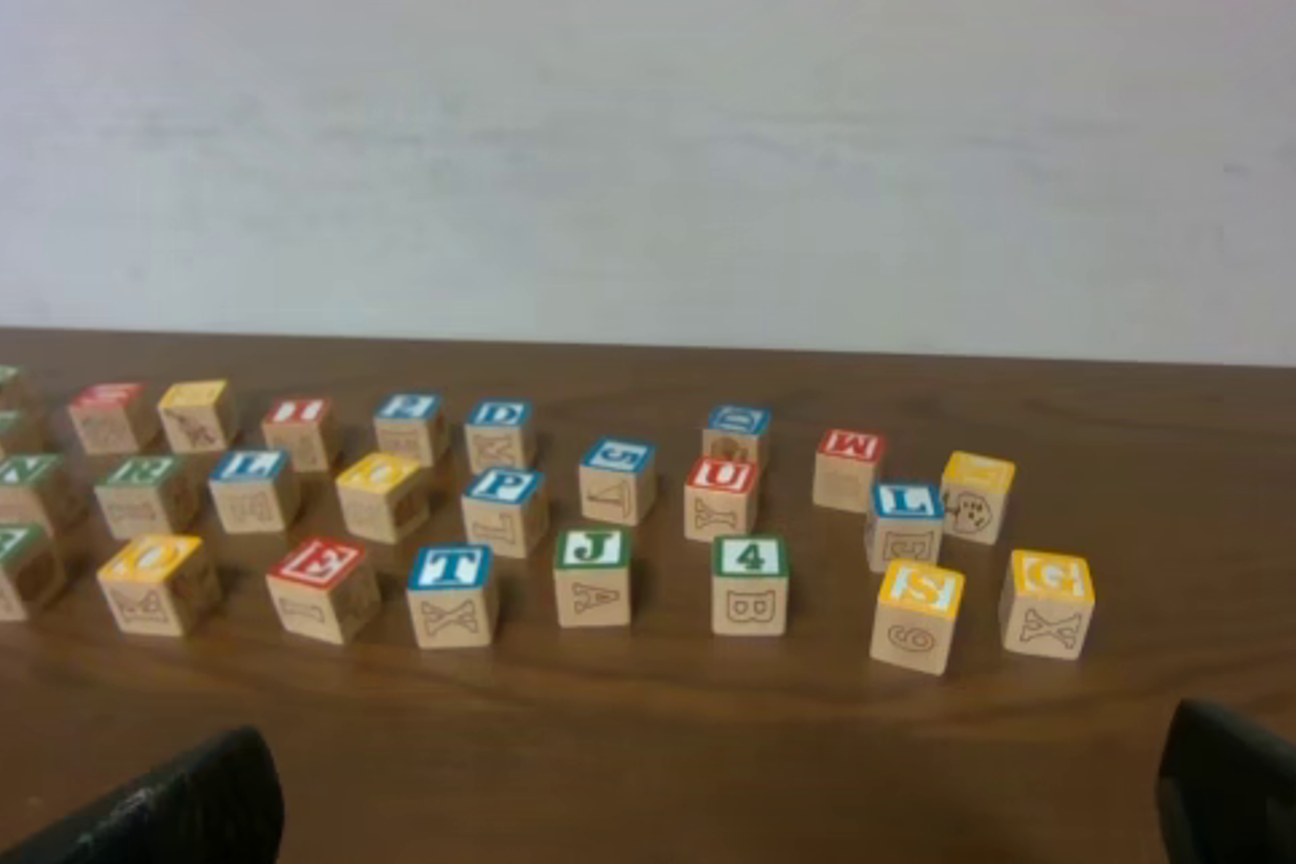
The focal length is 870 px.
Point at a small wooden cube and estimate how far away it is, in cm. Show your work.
Pixel: (1050, 594)
Endpoints: (1039, 655), (1053, 555)
Apparent span = √((1053 − 1039)² + (655 − 555)²) = 101 px
True span ≈ 4.1 cm
Depth = focal length × true span / apparent span = 870 × 4.1 / 101 = 35.3 cm
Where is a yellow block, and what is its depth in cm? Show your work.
Pixel: (919, 588)
Endpoints: (886, 579), (962, 598)
Apparent span = √((962 − 886)² + (598 − 579)²) = 78 px
True span ≈ 2.9 cm
Depth = focal length × true span / apparent span = 870 × 2.9 / 78 = 32.3 cm
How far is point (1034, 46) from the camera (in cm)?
51.2
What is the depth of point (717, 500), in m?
0.40
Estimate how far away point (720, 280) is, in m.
0.60
